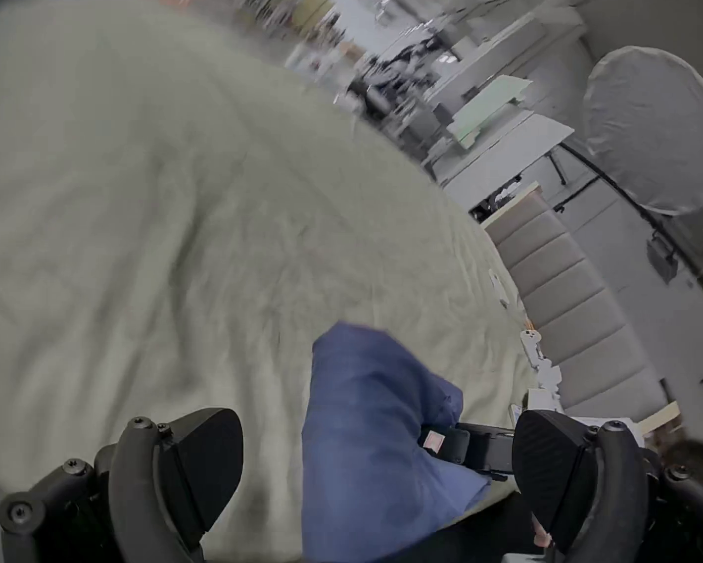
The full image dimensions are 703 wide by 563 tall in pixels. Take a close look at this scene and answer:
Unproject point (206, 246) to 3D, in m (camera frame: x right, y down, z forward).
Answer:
(-0.119, -0.028, 0.212)

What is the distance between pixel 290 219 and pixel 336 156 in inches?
10.37

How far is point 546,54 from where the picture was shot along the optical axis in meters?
3.672

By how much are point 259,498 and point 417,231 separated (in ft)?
1.777

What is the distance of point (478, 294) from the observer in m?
0.643

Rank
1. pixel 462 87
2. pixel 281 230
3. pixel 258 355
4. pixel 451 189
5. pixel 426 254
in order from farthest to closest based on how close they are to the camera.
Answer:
pixel 462 87 → pixel 451 189 → pixel 426 254 → pixel 281 230 → pixel 258 355

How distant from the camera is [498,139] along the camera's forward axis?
3157 millimetres

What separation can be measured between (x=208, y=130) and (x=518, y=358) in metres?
0.788

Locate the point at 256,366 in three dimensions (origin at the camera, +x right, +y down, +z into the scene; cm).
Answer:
(-6.9, 6.0, 19.0)

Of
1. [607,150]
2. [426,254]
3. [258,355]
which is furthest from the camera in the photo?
[607,150]

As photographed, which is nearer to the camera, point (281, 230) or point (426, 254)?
point (281, 230)

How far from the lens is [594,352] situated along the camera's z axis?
685 millimetres

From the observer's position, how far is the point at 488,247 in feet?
3.528

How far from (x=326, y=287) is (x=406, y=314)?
0.132 meters

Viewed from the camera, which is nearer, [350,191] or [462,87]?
[350,191]

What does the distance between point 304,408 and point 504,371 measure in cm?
48.4

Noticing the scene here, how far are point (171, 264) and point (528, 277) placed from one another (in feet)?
3.960

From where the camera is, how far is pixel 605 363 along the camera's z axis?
639 millimetres

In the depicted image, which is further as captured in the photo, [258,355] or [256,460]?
[258,355]

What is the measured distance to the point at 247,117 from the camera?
36.8 centimetres

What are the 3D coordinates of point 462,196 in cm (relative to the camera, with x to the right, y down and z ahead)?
(134.2, -105.0, 316.6)

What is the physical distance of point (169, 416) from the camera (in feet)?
0.420

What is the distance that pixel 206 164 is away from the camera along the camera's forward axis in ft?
0.851
